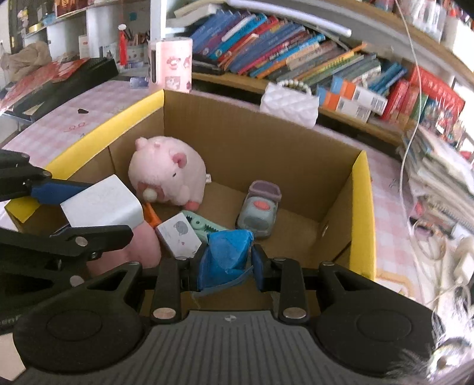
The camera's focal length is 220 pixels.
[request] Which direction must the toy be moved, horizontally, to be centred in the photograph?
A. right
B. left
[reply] A
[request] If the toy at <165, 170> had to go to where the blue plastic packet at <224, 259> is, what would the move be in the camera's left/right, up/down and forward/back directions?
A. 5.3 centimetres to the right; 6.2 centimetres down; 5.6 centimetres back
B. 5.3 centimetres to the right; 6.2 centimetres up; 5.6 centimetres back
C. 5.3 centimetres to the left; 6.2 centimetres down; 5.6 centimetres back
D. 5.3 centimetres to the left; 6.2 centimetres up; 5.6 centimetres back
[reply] A
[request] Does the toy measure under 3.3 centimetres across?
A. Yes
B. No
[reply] B
